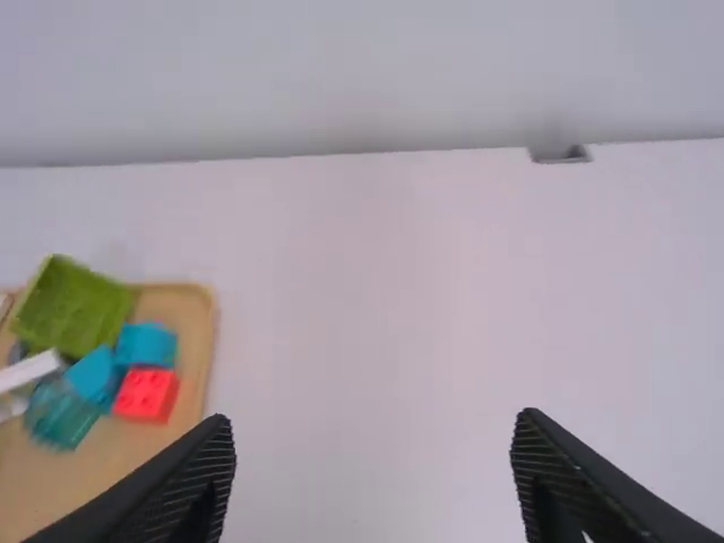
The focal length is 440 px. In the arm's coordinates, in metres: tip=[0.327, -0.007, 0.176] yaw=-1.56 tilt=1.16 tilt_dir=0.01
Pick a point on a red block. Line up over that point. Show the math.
Red block: pixel (148, 394)
Going straight down, the gripper lands: below the picture
Offset right in the picture ≈ -0.152 m
Offset up in the picture ≈ 0.096 m
Picture right, in the arm's axes = (cos(yaw), sin(yaw)) = (cos(-1.56), sin(-1.56)) = (0.011, -1.000)
Picture up, in the arm's axes = (-sin(yaw), cos(yaw)) = (1.000, 0.011)
Move = offset right * picture right + offset up * picture up = -0.152 * (0.011, -1.000) + 0.096 * (1.000, 0.011) = (0.094, 0.153) m
New position = tip + move = (0.327, -0.007) + (0.094, 0.153) = (0.421, 0.146) m
Distance to move = sqrt(0.094^2 + 0.153^2) = 0.180 m
Lined up already (within 0.02 m)? 0.180 >= 0.02, so no
